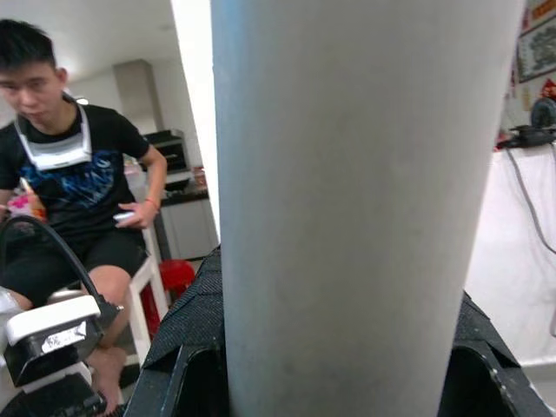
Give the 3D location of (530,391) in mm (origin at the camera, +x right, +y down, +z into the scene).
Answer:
(44, 33, 62)

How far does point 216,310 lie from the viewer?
67 millimetres

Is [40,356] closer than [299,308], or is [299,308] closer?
[299,308]

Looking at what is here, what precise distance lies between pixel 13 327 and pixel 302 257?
0.22 metres

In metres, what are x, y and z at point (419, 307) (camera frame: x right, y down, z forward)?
(0.022, 0.016, 0.055)

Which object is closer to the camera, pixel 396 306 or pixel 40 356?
pixel 396 306

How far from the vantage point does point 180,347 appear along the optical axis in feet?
0.20

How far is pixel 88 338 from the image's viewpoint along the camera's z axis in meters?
0.22

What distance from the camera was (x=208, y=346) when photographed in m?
0.06

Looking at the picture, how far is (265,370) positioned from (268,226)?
2.5 centimetres

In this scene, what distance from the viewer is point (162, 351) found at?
61mm

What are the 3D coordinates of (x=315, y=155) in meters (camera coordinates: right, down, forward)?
(0.005, -0.007, 0.049)

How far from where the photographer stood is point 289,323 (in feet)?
0.19

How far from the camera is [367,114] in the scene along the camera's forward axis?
4.8 cm

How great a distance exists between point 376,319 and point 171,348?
1.40 inches

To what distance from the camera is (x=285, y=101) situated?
0.05m

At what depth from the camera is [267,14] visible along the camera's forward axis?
0.05 meters

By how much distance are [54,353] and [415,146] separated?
0.24m

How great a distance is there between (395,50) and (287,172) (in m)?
0.02
